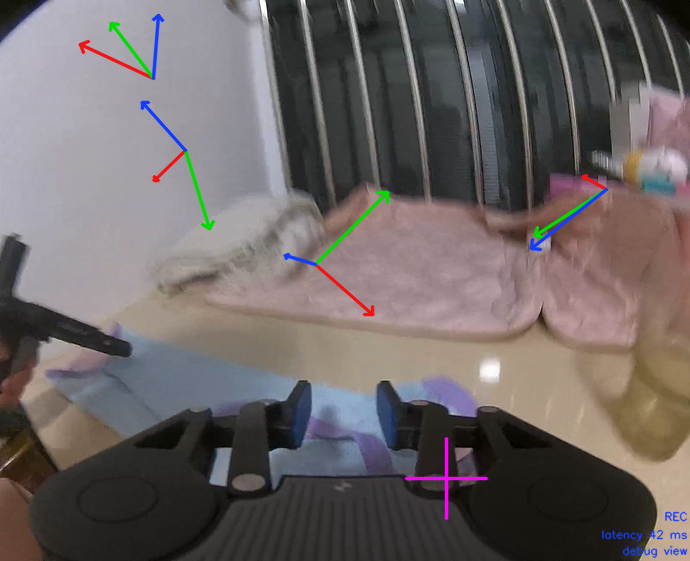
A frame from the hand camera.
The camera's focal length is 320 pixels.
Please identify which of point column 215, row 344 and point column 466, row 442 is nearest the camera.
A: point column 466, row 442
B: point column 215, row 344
A
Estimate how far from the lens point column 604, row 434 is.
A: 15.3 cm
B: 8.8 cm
A
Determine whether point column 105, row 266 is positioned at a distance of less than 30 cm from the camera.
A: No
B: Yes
A
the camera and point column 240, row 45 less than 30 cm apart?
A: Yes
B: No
B
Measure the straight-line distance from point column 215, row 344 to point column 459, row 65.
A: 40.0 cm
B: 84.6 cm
B
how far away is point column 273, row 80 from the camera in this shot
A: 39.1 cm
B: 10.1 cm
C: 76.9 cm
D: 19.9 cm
C
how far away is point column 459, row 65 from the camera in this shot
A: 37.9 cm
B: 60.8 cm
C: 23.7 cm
B
